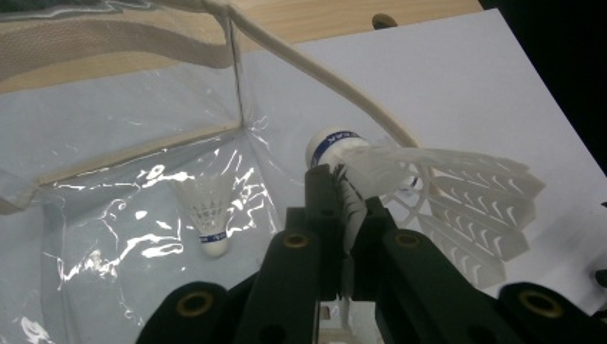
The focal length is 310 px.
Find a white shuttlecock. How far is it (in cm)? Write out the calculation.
Pixel: (204, 192)
Endpoints: (203, 177), (215, 255)
Apparent span = √((215 - 203)² + (255 - 177)²) = 79 px
Real span ≈ 8.4 cm
Depth = focal length · real span / apparent span = 310 · 8.4 / 79 = 33.0 cm
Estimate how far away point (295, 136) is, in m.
0.378
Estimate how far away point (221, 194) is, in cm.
32.4
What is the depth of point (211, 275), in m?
0.307
